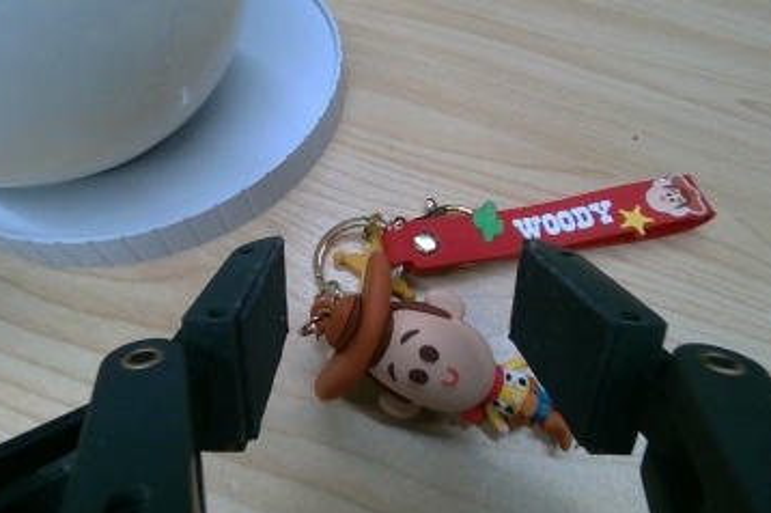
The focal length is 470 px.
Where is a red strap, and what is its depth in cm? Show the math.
Pixel: (651, 210)
Opposite edges: (384, 249), (705, 199)
Size in the image = sqrt((705 - 384)**2 + (249 - 199)**2) = 325 px
Real size ~ 10.6 cm
Depth = focal length * real size / size in the image = 470 * 10.6 / 325 = 15.3 cm
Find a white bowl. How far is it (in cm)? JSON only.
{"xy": [54, 85], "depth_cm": 10.2}
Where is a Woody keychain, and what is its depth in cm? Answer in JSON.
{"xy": [403, 341], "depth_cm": 11.6}
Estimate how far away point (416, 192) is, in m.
0.169
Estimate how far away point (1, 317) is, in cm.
14.8
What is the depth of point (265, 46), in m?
0.191
